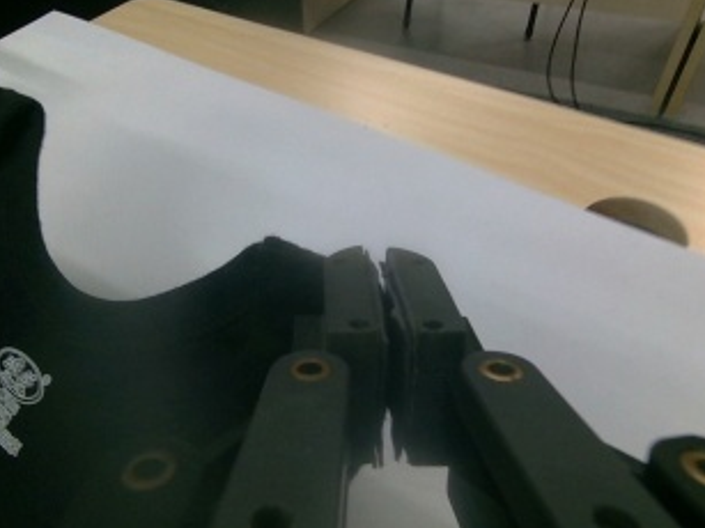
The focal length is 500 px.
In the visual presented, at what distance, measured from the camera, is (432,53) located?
1.622 metres

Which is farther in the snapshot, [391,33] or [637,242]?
[391,33]

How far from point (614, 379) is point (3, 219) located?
0.227 meters

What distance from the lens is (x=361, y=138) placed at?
0.298m

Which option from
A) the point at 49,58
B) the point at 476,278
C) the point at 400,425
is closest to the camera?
the point at 400,425

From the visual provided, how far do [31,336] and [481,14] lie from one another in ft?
6.226

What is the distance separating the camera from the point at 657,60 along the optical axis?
4.759 feet

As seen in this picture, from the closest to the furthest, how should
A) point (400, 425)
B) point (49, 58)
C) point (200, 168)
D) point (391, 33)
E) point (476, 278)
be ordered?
point (400, 425), point (476, 278), point (200, 168), point (49, 58), point (391, 33)

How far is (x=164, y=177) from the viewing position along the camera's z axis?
29.4 centimetres

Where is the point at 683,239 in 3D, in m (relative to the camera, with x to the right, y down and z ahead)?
(0.164, -0.012, 0.255)

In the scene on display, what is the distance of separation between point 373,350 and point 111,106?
0.352 meters

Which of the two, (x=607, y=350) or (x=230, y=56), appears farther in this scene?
(x=230, y=56)

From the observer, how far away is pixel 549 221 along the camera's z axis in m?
0.243

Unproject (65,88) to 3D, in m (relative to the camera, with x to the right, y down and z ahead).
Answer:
(-0.226, -0.138, 0.378)

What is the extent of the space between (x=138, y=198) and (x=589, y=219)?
24.1 cm

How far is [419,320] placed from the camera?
80 mm

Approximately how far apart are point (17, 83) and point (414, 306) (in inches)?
17.63

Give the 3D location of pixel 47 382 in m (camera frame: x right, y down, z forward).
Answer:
(-0.094, 0.036, 0.149)

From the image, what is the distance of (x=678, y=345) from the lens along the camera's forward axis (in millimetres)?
197

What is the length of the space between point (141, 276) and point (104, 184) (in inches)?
3.39

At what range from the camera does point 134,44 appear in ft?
1.351

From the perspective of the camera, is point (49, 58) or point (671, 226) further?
point (49, 58)

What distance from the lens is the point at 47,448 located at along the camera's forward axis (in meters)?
0.143
